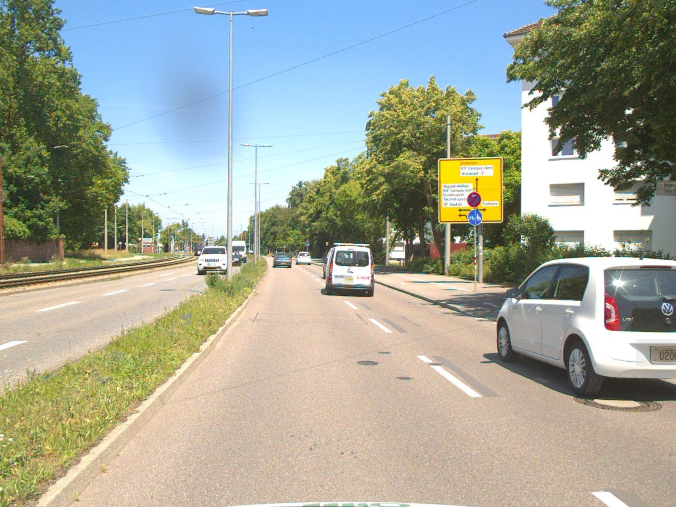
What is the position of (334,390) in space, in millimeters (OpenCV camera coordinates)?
(-35, 1423, 7435)

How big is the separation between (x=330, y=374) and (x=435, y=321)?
7.54 m

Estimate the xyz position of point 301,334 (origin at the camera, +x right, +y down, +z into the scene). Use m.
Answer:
(-0.66, 1.39, 12.33)

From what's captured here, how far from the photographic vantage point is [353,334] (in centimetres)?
1247

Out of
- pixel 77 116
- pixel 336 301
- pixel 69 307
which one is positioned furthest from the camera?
pixel 77 116

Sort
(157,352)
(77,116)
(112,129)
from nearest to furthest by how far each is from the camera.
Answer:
(157,352)
(77,116)
(112,129)

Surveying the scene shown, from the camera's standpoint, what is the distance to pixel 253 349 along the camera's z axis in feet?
33.9

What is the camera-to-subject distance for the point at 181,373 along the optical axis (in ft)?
25.2

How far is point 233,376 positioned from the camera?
8.17 metres

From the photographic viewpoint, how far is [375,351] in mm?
10646

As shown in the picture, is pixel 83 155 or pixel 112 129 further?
pixel 112 129

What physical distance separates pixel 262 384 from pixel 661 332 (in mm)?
4133

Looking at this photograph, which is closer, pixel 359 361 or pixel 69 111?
pixel 359 361

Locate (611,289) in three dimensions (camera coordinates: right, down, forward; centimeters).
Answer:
(272, 34, 687)

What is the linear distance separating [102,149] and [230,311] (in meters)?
63.9

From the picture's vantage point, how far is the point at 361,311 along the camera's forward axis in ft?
57.7

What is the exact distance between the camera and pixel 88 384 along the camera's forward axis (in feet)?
21.0

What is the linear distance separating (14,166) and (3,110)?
857cm

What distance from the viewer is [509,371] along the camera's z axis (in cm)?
885

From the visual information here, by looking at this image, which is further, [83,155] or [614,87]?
[83,155]

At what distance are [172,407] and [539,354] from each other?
479 centimetres

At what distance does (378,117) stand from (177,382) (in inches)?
1605

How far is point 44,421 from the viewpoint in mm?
4833
